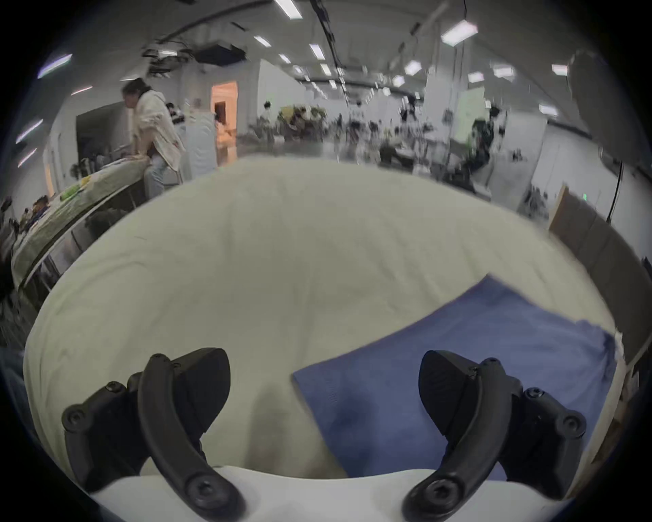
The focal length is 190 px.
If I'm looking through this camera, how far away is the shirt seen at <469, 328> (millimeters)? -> In this image, the depth of the shirt seen at <469, 328> is roughly 142mm.
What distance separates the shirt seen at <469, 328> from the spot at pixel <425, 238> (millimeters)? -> The spot at pixel <425, 238> lies at a distance from the shirt seen at <469, 328> of about 183mm.
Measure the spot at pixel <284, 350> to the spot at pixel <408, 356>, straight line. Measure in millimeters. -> The spot at pixel <408, 356> lies at a distance from the spot at pixel <284, 350> of about 98mm.
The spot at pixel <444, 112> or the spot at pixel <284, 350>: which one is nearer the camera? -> In the depth comparison of the spot at pixel <444, 112> and the spot at pixel <284, 350>, the closer one is the spot at pixel <284, 350>.
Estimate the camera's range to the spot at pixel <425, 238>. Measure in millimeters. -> Relative to the camera, the spot at pixel <425, 238> sits at a depth of 292mm.
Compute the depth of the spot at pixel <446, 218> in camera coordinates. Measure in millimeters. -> From the lens, the spot at pixel <446, 218> is about 389mm away.
